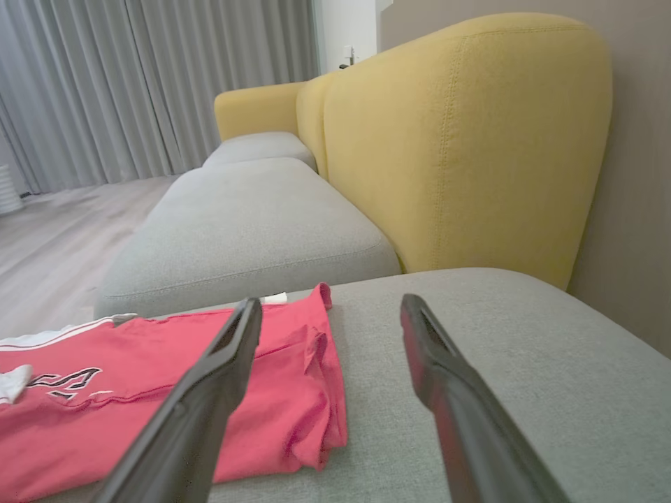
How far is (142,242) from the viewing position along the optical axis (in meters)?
0.708

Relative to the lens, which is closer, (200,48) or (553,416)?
(553,416)

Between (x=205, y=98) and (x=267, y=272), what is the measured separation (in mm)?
3219

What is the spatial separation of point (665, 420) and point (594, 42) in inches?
20.40

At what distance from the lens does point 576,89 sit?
510 mm

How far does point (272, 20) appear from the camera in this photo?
123.41 inches

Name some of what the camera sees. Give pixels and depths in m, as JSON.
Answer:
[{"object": "yellow backrest", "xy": [473, 140], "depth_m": 0.521}]

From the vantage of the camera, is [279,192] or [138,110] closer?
[279,192]

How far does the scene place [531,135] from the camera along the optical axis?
1.719ft

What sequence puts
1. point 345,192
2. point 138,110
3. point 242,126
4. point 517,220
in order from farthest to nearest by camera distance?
point 138,110 > point 242,126 > point 345,192 > point 517,220

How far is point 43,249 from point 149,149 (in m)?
1.806

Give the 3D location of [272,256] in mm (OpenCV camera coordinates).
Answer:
(-113, 10, 613)

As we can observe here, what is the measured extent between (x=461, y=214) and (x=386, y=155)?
23.7cm

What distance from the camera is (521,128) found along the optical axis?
0.519 metres

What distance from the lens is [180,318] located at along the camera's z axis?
1.271ft

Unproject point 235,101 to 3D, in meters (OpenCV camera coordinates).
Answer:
(-0.744, -1.116, 2.643)

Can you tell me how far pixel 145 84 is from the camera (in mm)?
3131

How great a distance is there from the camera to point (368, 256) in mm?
652
